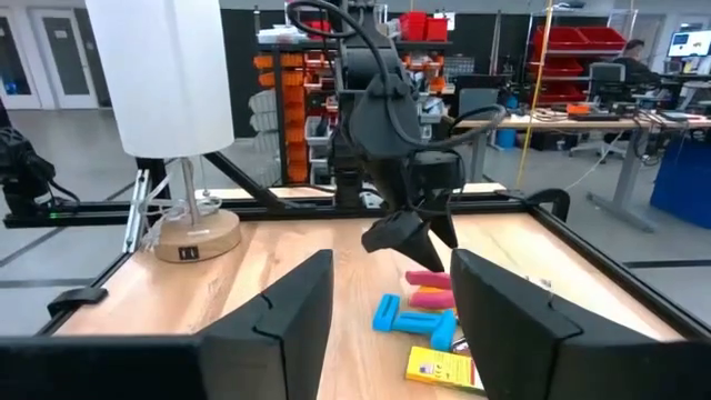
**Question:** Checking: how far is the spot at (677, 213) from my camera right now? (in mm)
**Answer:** Roughly 2717 millimetres.

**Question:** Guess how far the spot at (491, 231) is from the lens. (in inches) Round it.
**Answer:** Approximately 26 inches.

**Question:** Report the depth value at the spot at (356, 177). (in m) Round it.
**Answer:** Depth: 0.69 metres.

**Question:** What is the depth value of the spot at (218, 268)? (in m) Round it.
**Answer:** I'd say 0.54 metres.

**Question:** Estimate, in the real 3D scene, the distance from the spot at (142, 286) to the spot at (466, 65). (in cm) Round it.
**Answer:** Looks like 405 centimetres.

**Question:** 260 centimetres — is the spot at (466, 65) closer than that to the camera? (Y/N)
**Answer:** N

